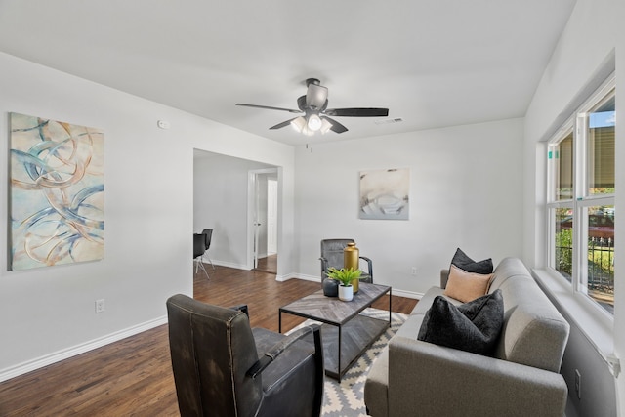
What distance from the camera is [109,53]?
7.44 ft

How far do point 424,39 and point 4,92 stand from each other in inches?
125

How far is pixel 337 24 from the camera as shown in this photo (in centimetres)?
189

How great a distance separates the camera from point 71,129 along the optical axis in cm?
263

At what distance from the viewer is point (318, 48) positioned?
2.15 metres

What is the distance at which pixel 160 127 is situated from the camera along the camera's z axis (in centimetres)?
337

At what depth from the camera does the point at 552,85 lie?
2242mm

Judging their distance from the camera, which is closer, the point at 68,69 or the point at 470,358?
the point at 470,358

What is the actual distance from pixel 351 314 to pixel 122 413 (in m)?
1.72

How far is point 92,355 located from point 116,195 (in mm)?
1491

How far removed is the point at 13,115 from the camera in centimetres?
231

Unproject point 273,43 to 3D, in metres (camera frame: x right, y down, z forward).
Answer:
(-0.27, -1.17, 2.10)

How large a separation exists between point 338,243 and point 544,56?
9.90ft

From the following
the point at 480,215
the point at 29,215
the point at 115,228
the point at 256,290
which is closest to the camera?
the point at 29,215

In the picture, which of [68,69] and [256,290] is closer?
[68,69]

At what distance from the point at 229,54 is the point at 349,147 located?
3.01 meters

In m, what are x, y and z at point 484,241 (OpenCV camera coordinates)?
(2.30, 0.44, 3.95)

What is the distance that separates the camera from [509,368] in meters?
1.35

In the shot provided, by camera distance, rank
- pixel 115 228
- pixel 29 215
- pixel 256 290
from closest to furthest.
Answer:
1. pixel 29 215
2. pixel 115 228
3. pixel 256 290

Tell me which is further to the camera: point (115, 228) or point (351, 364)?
point (115, 228)

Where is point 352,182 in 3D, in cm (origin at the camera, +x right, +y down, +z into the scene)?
(66, -44, 497)

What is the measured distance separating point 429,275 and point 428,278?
0.05 m

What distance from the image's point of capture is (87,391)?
2178mm
